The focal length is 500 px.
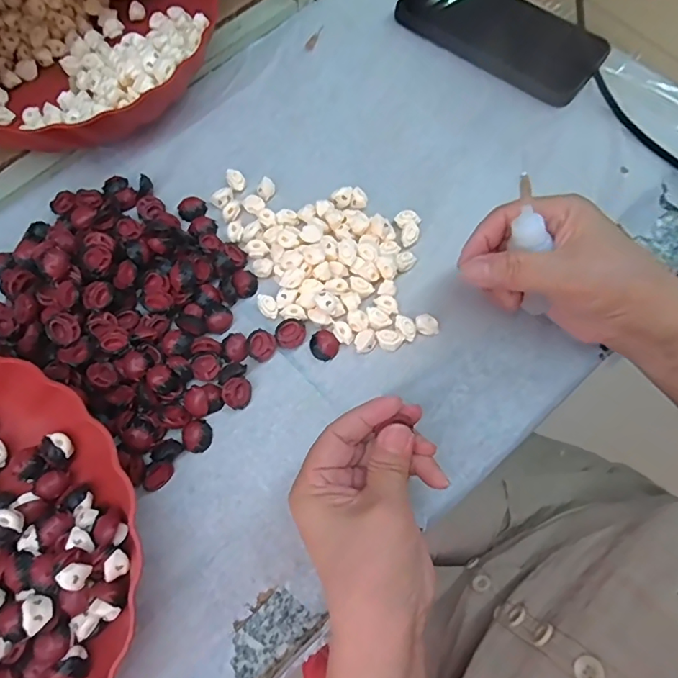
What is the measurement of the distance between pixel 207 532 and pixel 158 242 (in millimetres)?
187

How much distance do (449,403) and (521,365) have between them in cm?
5.4

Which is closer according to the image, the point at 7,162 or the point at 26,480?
the point at 26,480

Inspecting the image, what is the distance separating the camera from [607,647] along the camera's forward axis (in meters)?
0.210

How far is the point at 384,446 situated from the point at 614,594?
0.383 feet

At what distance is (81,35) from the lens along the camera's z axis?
39.7 cm

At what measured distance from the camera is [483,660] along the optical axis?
25.9cm

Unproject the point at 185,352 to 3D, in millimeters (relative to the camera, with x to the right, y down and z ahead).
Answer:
(-98, 9, 305)

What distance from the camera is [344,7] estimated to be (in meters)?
0.451

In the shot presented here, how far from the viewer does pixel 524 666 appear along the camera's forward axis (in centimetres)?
23.1

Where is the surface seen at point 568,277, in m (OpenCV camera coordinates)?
(0.120, -0.032, 0.280)

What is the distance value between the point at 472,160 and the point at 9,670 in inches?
17.33

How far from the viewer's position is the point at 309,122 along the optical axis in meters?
0.398

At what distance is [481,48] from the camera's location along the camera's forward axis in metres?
0.431

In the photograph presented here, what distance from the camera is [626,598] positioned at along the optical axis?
22.1 cm

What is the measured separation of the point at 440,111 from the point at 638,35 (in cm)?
19.0

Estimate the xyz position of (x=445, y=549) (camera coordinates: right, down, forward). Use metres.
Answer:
(0.083, 0.169, 0.400)

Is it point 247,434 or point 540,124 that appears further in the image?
point 540,124

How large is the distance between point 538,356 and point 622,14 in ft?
1.101

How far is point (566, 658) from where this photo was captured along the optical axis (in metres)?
0.218

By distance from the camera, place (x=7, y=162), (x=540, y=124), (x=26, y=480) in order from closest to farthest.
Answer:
(x=26, y=480)
(x=7, y=162)
(x=540, y=124)

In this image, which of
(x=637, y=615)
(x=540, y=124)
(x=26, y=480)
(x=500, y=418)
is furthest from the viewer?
(x=540, y=124)

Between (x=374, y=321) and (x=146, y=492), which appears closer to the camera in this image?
(x=146, y=492)
